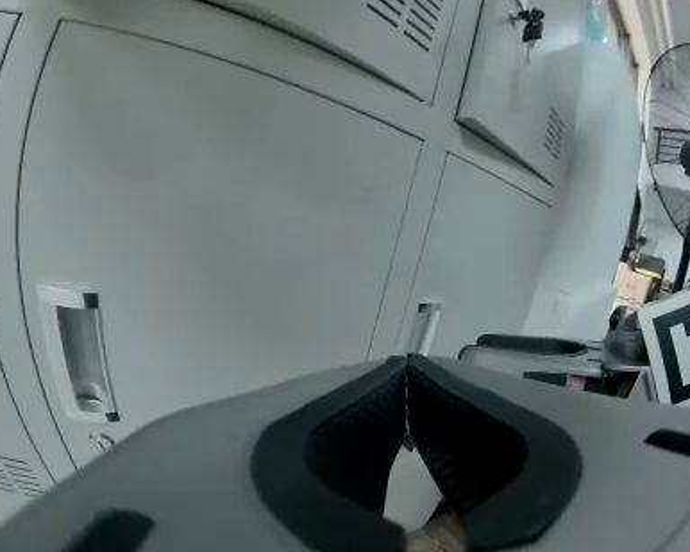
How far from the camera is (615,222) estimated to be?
1.360ft

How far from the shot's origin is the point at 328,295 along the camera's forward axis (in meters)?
0.21

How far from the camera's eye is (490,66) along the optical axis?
179 millimetres

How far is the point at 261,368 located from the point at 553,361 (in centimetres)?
20.2

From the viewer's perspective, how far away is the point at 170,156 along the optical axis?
0.432 feet

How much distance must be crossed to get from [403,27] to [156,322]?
264 millimetres

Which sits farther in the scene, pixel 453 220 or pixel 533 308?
pixel 533 308

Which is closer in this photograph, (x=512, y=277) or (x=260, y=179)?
(x=260, y=179)

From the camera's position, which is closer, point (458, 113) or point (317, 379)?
point (317, 379)

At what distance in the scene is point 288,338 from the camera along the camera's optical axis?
0.686 ft

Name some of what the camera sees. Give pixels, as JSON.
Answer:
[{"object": "handle", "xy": [81, 347]}]

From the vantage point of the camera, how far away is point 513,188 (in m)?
0.27

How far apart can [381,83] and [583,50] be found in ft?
1.56

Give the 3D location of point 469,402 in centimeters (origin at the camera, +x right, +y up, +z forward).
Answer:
(3.5, -3.9, 7.3)

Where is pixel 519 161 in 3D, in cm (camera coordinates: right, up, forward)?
(20.2, 13.0, 25.5)

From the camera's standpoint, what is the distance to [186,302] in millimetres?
167

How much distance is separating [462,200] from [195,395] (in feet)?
0.92

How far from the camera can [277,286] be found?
0.621 ft
